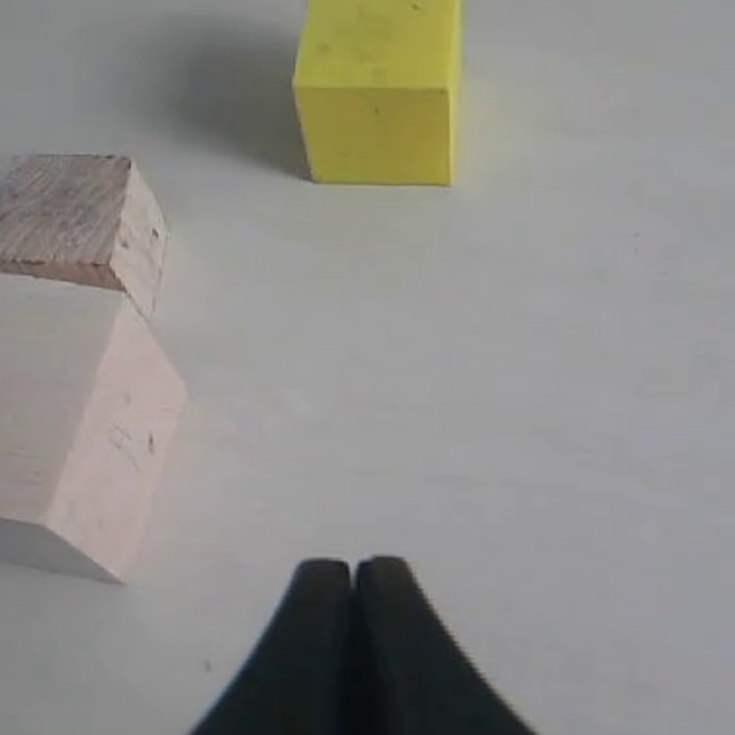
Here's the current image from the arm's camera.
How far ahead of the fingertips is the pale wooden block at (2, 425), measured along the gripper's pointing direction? 6.8 inches.
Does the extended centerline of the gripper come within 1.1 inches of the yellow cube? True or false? False.
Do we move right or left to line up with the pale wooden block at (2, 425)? Left.
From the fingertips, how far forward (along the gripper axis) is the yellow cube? 10.9 inches.
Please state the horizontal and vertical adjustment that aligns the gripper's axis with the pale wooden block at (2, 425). Left 4.1 inches; down 1.9 inches.
